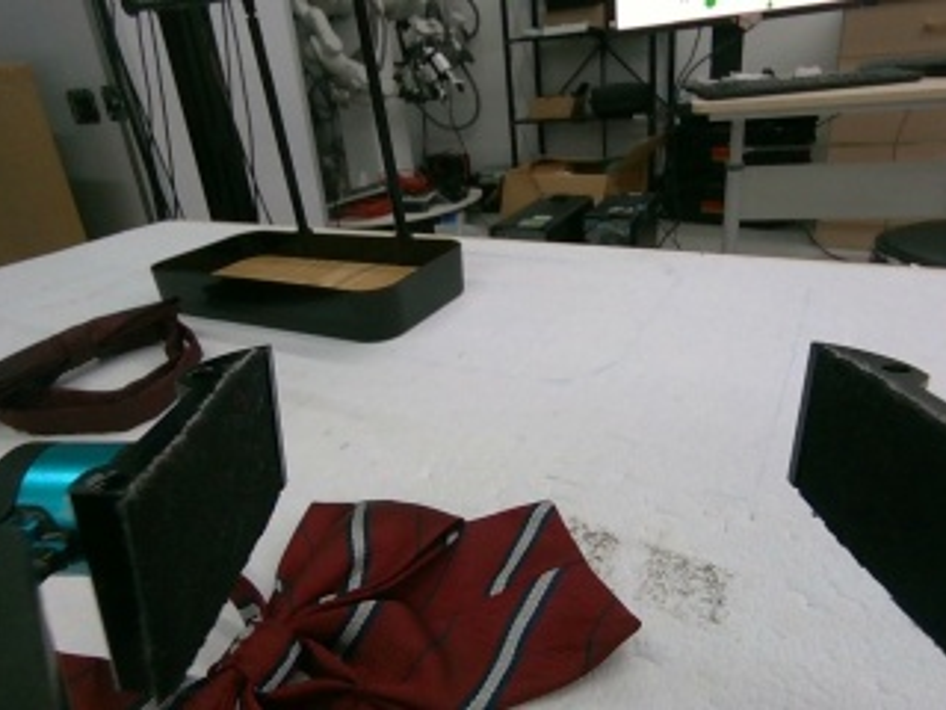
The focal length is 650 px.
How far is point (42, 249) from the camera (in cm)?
183.7
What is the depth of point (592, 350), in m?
0.31
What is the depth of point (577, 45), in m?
3.12
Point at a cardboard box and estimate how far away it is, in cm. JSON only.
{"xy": [551, 176], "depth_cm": 261.5}
